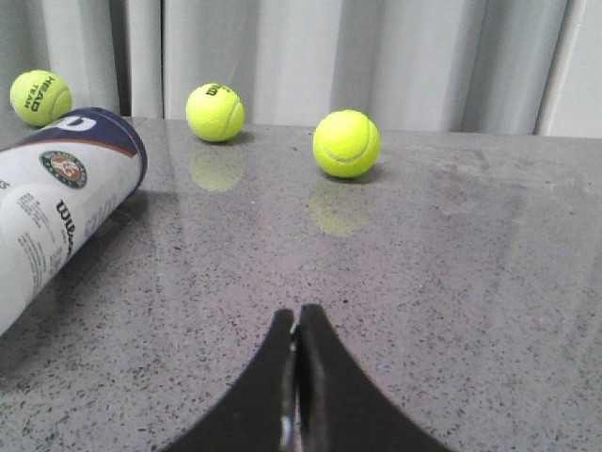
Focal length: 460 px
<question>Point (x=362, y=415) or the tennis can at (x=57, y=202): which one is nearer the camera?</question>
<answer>point (x=362, y=415)</answer>
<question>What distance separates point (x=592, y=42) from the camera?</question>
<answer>60.4 cm</answer>
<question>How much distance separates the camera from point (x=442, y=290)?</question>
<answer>29.2 cm</answer>
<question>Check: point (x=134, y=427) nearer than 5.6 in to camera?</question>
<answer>no</answer>
